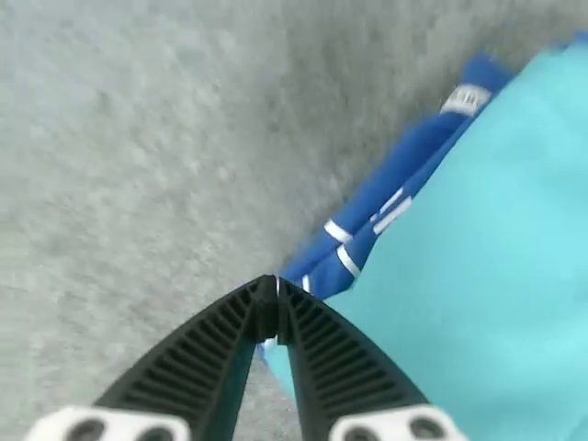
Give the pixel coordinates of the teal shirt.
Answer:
[478,231]

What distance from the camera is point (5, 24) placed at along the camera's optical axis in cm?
20.0

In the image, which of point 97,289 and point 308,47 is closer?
point 308,47

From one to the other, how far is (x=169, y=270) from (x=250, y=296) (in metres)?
0.094

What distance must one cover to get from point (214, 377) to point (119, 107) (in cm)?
15.3

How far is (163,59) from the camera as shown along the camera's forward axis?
0.190 metres

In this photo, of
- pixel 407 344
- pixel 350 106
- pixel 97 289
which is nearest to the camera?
pixel 407 344

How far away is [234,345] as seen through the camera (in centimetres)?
9.9

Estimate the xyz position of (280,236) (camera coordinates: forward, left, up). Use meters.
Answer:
(0.191, 0.010, -0.007)

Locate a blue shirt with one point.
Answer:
[395, 197]

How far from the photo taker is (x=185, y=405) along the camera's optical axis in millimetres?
82

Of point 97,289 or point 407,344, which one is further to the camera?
point 97,289

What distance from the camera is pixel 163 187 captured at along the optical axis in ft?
0.646

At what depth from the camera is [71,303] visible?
0.690 feet

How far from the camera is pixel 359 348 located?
99 millimetres

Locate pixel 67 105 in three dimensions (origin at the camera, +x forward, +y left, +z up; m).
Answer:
(0.200, 0.113, 0.056)

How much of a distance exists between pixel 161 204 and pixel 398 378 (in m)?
0.145

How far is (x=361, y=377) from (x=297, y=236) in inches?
4.08

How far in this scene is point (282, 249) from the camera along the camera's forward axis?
0.192 meters
